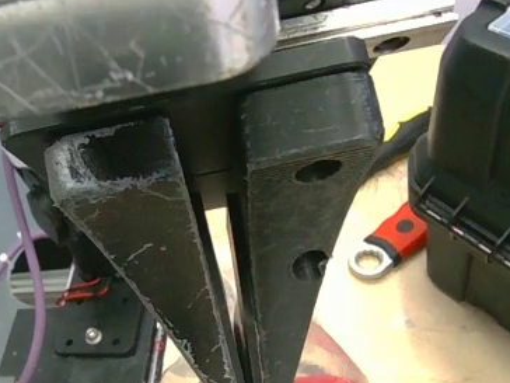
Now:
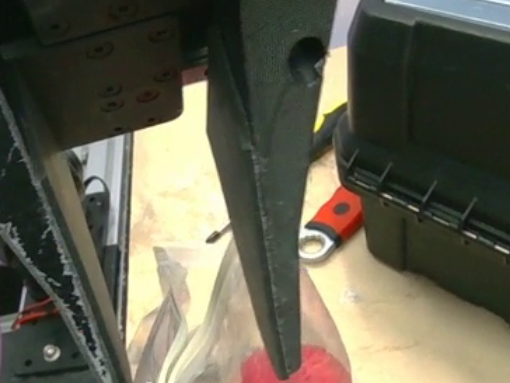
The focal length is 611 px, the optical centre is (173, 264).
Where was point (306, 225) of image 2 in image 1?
[364, 238]
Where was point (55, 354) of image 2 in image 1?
[96, 337]
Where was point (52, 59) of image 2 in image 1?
moved
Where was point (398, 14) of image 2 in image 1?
[501, 46]
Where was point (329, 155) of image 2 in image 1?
[401, 169]
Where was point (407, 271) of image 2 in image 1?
[465, 302]
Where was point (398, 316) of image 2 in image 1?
[450, 348]
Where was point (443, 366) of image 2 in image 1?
out of view
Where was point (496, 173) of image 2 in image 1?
out of view
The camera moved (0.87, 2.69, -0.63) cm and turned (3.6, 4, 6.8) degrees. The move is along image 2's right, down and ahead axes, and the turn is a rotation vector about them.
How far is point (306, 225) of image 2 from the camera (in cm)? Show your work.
Same point in image 1: (364, 238)
Lens distortion: small
Corrected for the turn = (364, 238) rotated by (-3.6, -4, -6.8) degrees = (316, 257)
Disparity in y = 257 - 225 = 32 px
Pixels from centre = 257 - 264 = -7 px
Depth = (focal length * move down - pixels from centre * move ahead) / disparity = (611 * 2.69 - (-7) * (-0.63)) / 32 = (1643.59 - 4.41) / 32 = 1639.18 / 32 = 51.2 cm
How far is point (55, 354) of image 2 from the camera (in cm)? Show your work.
Same point in image 1: (96, 337)
Lens distortion: small
Corrected for the turn = (96, 337) rotated by (-3.6, -4, -6.8) degrees = (63, 389)
Disparity in y = 389 - 354 = 35 px
Pixels from centre = 389 - 264 = 125 px
Depth = (focal length * move down - pixels from centre * move ahead) / disparity = (611 * 2.69 - 125 * (-0.63)) / 35 = (1643.59 - (-78.75)) / 35 = 1722.34 / 35 = 49.2 cm
